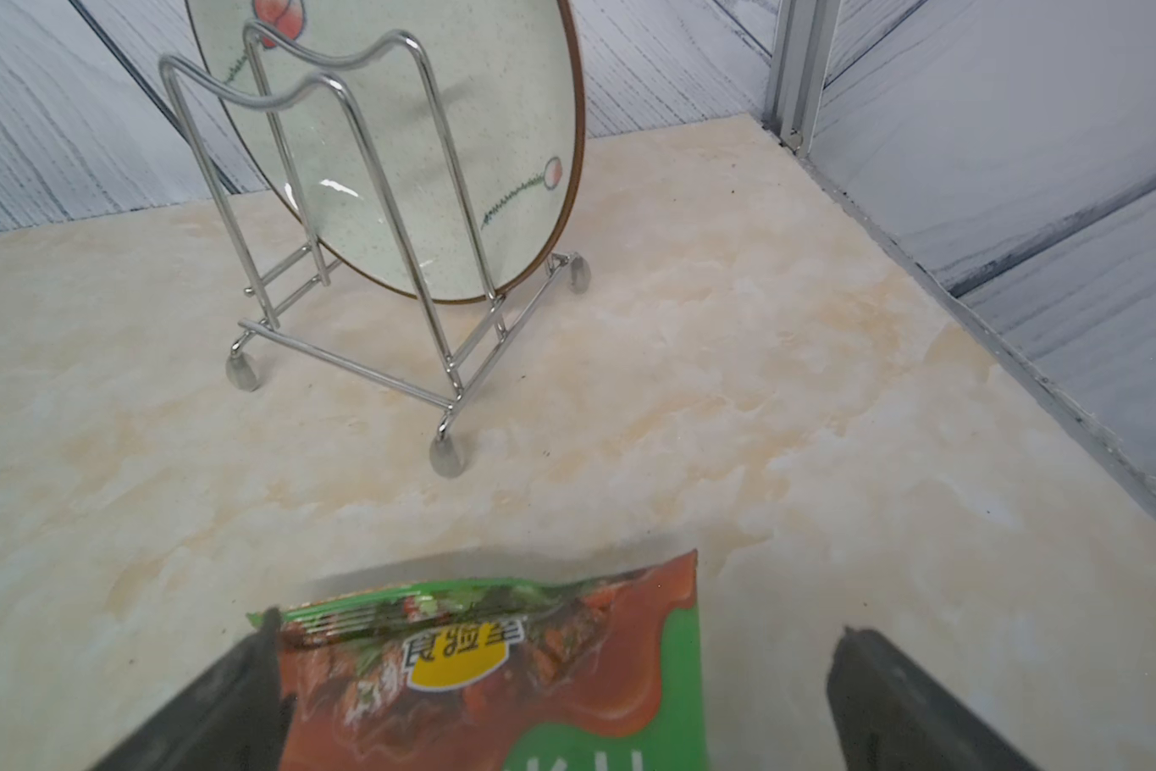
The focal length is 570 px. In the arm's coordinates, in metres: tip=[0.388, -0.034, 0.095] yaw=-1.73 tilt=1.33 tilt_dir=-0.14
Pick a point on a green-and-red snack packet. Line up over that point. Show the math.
Green-and-red snack packet: at (494, 680)
Where the gripper would land: (577, 716)
Offset right in the picture ≈ -0.019 m
Offset up in the picture ≈ 0.008 m
Picture right, in the arm's axes = (cos(yaw), sin(yaw)) = (cos(-1.73), sin(-1.73)) = (-0.159, -0.987)
Picture up, in the arm's axes = (-sin(yaw), cos(yaw)) = (0.987, -0.159)
Move = offset right × picture right + offset up × picture up = -0.019 × (-0.159, -0.987) + 0.008 × (0.987, -0.159) = (0.011, 0.017) m
New position = tip + move = (0.388, -0.034) + (0.011, 0.017) = (0.399, -0.017) m
Length of the move = √(0.011² + 0.017²) = 0.02025 m
Lined up before the move (within 0.02 m)? 0.02025 ≥ 0.02, so no
